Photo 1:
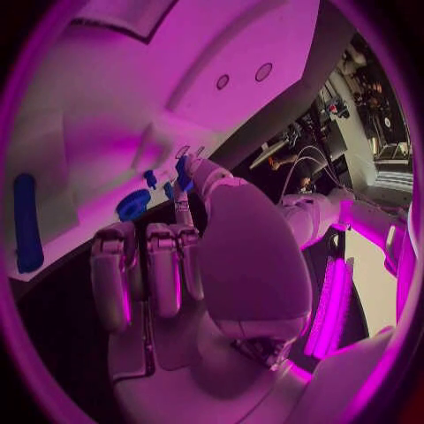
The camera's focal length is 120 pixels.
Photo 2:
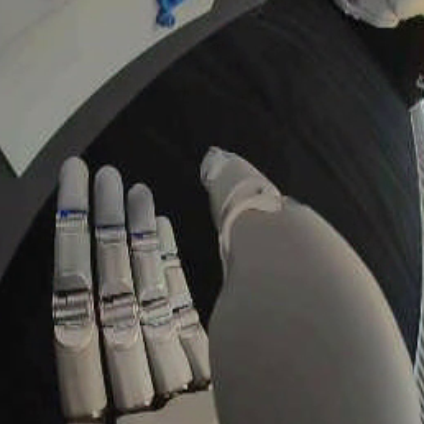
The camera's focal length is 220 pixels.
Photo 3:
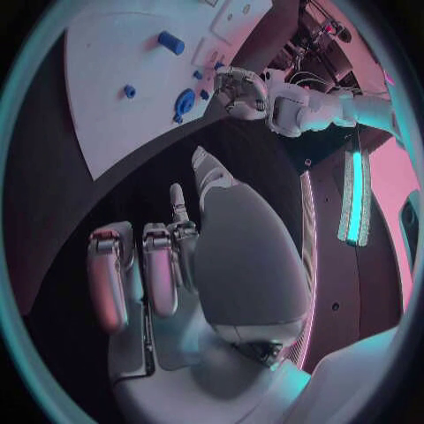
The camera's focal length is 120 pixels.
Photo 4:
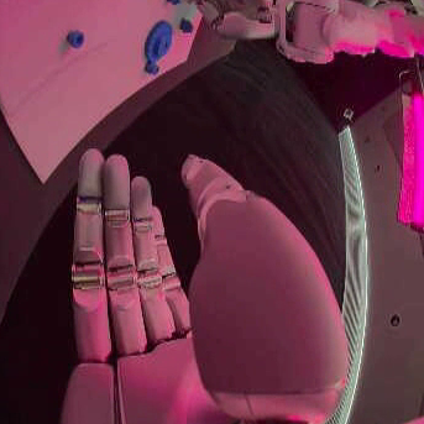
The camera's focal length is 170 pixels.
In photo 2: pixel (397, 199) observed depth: 1135mm
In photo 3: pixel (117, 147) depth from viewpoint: 183mm
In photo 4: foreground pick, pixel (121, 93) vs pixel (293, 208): pixel (121, 93)
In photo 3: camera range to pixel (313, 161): 1981mm
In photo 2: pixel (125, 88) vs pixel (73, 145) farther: pixel (125, 88)
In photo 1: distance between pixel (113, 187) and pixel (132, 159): 40mm
